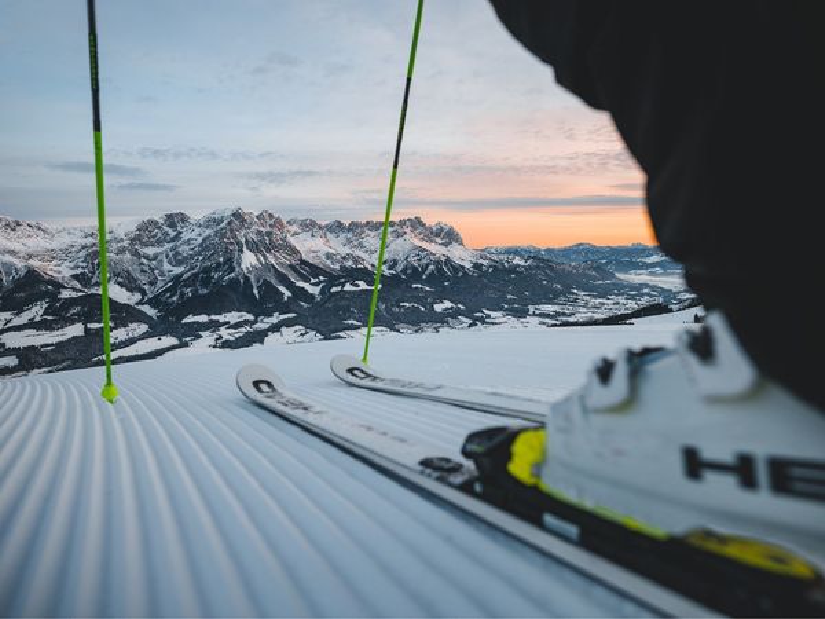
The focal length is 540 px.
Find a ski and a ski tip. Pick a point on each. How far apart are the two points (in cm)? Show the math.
Ski: at (437, 391), depth ≈ 115.8 cm
Ski tip: at (256, 376), depth ≈ 130.0 cm
Gap in the image plane ≈ 42.8 cm
Depth gap = 130.0 - 115.8 = 14.2 cm
Distance = √(gap in the image plane² + depth gap²) = √(42.8² + 14.2²) = 45.1 cm
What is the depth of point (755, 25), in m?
0.40
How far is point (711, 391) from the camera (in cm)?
44.5
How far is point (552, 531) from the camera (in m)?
0.55
